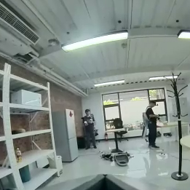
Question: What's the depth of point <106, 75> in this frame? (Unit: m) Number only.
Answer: 3.638

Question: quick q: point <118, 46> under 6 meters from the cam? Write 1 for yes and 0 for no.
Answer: 1

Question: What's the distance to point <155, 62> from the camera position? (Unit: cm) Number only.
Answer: 317.9

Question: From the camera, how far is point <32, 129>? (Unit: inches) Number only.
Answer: 81.5

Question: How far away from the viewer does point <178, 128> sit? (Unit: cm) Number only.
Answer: 123.4

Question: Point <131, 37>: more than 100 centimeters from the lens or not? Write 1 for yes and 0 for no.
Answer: 1

